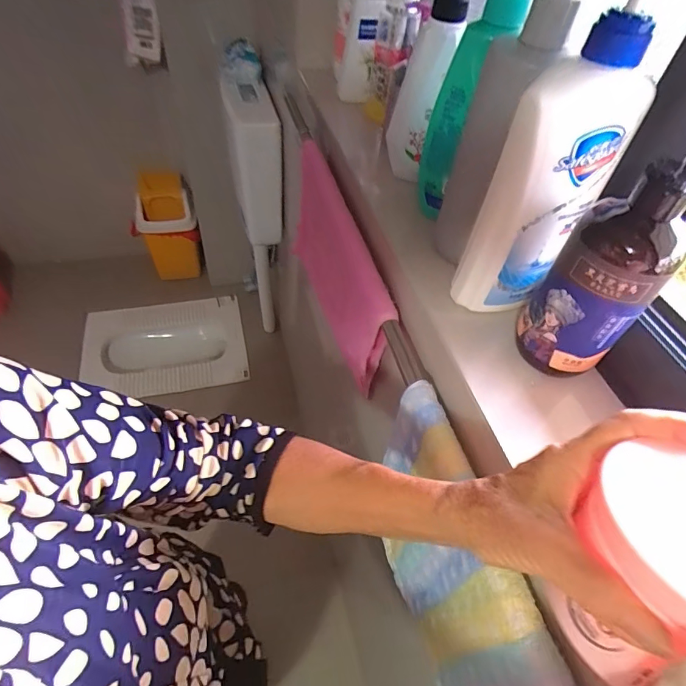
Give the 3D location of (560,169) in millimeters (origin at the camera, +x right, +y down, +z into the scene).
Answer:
(151, -121, 297)

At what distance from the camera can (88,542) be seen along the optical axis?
0.794 feet

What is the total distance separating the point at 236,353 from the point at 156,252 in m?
0.509

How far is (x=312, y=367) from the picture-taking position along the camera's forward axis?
1685 millimetres

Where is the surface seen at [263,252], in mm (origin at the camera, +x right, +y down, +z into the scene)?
(-259, -295, 1392)

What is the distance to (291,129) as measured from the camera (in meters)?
0.973

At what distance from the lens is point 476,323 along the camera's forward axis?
0.405 m

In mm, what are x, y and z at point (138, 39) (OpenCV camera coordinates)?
(-572, -850, 1193)

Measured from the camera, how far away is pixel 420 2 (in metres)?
0.535

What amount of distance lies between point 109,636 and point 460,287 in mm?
358

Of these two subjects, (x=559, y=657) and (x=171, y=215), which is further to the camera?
(x=171, y=215)

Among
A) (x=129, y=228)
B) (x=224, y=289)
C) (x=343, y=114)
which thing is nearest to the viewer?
(x=343, y=114)

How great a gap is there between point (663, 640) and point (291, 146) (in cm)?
107.1

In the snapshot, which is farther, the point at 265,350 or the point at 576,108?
the point at 265,350

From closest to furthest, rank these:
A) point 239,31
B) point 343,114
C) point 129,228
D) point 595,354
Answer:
point 595,354 → point 343,114 → point 239,31 → point 129,228

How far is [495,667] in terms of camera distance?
30.6 centimetres

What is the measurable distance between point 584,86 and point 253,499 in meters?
0.349

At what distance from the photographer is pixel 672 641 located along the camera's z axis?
164 millimetres

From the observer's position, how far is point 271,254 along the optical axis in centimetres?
139.7

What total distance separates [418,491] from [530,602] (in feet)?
0.380

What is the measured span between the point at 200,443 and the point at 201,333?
4.973ft

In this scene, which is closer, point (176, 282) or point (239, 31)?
point (239, 31)

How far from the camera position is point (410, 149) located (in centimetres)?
50.2
